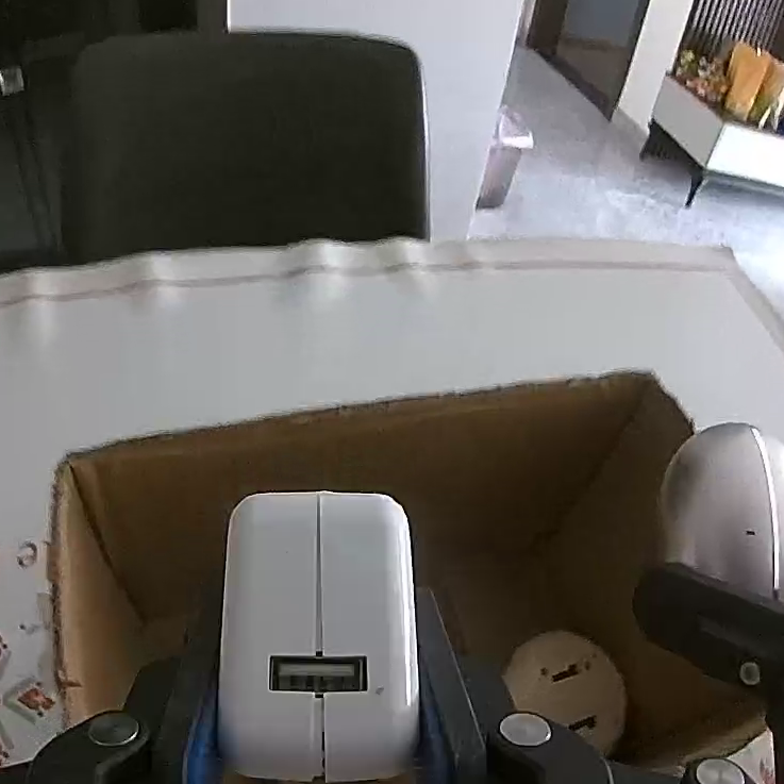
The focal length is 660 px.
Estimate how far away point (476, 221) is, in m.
1.828
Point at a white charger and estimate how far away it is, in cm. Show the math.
Pixel: (321, 643)
Edges: (221, 636), (415, 636)
Apparent size = 415 − 221 = 194 px
True size ≈ 2.8 cm
Distance = focal length × true size / apparent size = 660 × 2.8 / 194 = 9.5 cm
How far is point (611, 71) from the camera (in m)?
2.554
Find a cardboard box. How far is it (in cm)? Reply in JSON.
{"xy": [528, 489], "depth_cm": 29.2}
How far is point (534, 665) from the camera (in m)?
0.278
